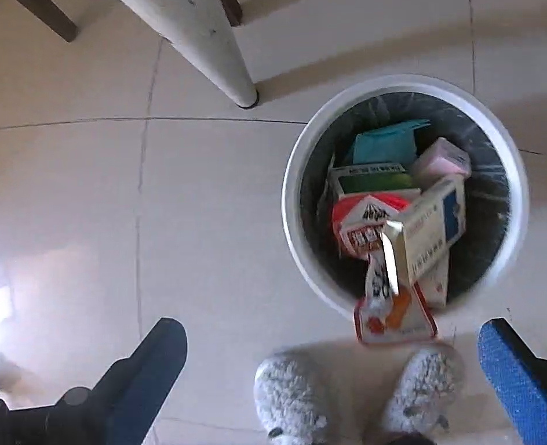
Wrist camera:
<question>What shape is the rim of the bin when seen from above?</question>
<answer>Round</answer>
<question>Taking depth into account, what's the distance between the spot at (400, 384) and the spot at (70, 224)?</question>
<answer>From the spot at (400, 384) to the spot at (70, 224) it is 27.3 inches.</answer>
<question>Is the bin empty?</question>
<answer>No</answer>
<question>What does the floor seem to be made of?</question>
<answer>The floor seems to be made of smooth, glossy tiles.</answer>
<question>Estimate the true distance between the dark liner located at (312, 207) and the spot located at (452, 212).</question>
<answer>The distance separating the dark liner located at (312, 207) and the spot located at (452, 212) is roughly 5.8 inches.</answer>
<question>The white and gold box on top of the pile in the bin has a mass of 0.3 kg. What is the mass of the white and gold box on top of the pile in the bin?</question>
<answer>0.3 kg</answer>
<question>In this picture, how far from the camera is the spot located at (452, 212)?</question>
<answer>The distance from the camera to the spot located at (452, 212) comes out to 13.2 inches.</answer>
